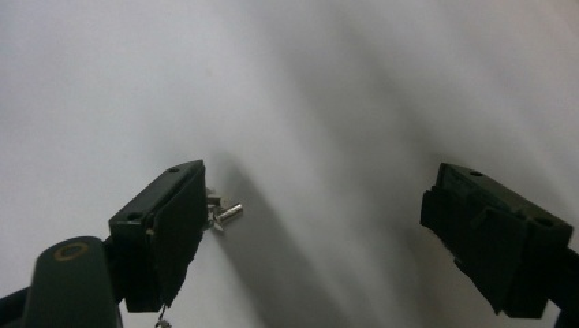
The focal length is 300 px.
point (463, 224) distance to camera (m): 0.08
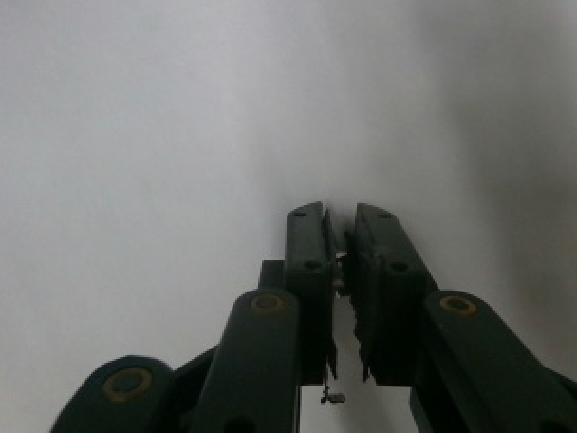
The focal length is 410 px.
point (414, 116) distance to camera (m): 0.11
